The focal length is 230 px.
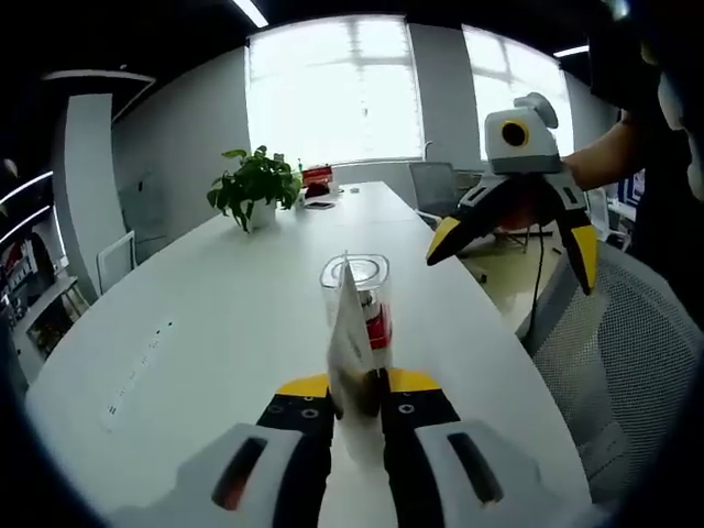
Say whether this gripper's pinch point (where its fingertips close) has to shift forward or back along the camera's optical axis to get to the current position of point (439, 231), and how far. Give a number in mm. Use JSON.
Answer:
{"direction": "forward", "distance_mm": 77}

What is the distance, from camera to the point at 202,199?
2.229 meters

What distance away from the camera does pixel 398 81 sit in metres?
1.842

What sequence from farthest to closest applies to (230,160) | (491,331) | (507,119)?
(230,160) → (491,331) → (507,119)

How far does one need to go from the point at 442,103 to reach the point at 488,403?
258.3 centimetres

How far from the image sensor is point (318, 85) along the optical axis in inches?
72.63

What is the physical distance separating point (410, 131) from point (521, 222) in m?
2.332

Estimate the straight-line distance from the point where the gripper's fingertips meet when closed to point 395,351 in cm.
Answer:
17.9

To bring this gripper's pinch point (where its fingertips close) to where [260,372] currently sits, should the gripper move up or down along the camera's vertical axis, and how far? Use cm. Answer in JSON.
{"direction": "down", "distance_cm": 9.2}

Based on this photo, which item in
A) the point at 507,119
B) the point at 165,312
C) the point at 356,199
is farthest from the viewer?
the point at 356,199

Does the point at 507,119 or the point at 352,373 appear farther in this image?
the point at 507,119

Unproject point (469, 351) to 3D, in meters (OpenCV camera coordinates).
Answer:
(0.145, 0.115, 0.261)

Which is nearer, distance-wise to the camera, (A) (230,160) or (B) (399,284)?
(B) (399,284)

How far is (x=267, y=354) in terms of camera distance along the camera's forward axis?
11.42 inches

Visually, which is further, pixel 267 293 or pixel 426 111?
pixel 426 111

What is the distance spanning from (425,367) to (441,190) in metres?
1.573

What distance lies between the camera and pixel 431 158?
2.139 m

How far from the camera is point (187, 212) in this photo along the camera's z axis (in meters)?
2.269

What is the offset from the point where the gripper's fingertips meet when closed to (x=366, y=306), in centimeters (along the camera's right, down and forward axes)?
(0.8, -2.4, 1.4)

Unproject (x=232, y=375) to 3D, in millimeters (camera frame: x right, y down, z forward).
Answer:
(-167, 151, 252)

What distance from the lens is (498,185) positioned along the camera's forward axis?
7.46 inches

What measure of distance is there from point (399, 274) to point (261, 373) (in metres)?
0.313

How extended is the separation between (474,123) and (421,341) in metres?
2.602

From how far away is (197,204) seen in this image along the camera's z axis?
2239mm

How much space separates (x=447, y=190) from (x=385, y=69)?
152.4 cm

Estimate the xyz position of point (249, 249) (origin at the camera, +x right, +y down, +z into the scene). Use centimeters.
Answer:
(-34.1, -4.4, 67.9)

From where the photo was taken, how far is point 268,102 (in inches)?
74.52
